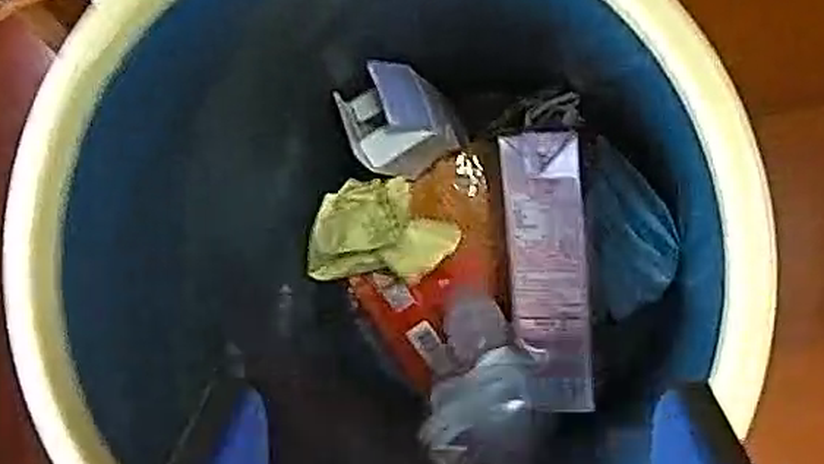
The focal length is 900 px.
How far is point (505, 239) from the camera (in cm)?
43.9
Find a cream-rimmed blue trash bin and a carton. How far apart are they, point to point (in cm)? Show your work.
Cream-rimmed blue trash bin: at (47, 186), depth ~ 26.9 cm
Carton: at (548, 265), depth ~ 40.3 cm
Offset in the image plane ~ 17.8 cm
Depth offset = 40.3 - 26.9 = 13.4 cm
Straight-line distance = sqrt(offset in the image plane**2 + depth offset**2) = sqrt(17.8**2 + 13.4**2) = 22.3 cm
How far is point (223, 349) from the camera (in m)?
0.36
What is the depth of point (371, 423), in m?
0.43
